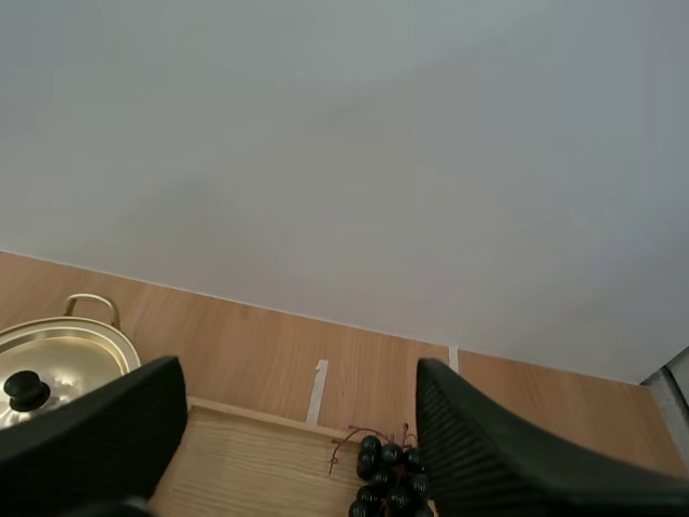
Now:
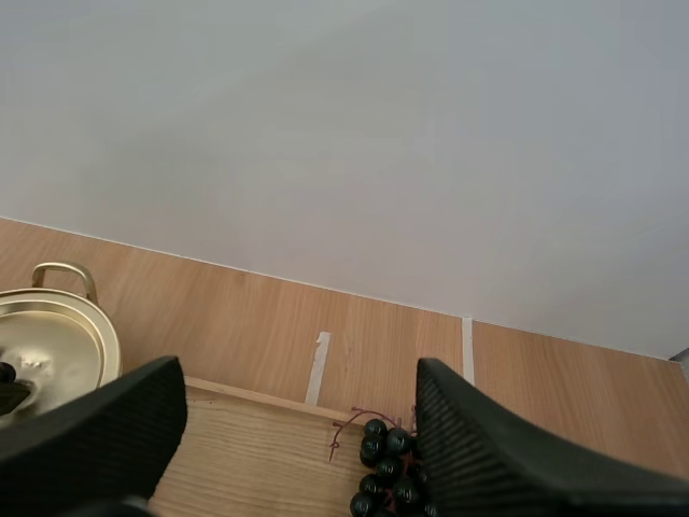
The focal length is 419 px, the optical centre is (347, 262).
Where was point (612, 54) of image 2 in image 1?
[554, 121]
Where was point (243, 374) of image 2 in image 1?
[249, 397]
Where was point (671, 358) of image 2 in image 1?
[641, 382]
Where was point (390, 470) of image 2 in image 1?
[384, 479]
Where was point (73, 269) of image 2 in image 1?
[101, 300]
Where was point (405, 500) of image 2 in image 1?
[398, 505]
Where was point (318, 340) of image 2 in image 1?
[317, 367]
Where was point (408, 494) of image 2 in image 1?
[401, 500]
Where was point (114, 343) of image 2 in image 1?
[136, 363]
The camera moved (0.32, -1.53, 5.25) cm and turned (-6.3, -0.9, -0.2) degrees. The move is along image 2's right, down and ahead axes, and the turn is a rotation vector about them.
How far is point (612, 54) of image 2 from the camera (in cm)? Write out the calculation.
Same point in image 1: (554, 121)
Lens distortion: small
With the camera's turn undone = (554, 121) rotated by (6.3, 0.9, 0.2) degrees = (572, 67)
Parallax in x = 572 − 612 = -40 px
Pixels from centre = 572 − 347 = 225 px
Depth = (focal length × move right − pixels from centre × move ahead) / parallax = (419 × 0.32 − 225 × 5.25) / (-40) = (134.08 − 1181.25) / (-40) = -1047.17 / (-40) = 26.2 cm
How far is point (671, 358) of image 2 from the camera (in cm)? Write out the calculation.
Same point in image 1: (641, 382)
Lens distortion: small
With the camera's turn undone = (641, 382) rotated by (6.3, 0.9, 0.2) degrees = (643, 336)
Parallax in x = 643 − 671 = -28 px
Pixels from centre = 643 − 347 = 296 px
Depth = (focal length × move right − pixels from centre × move ahead) / parallax = (419 × 0.32 − 296 × 5.25) / (-28) = (134.08 − 1554) / (-28) = -1419.92 / (-28) = 50.7 cm
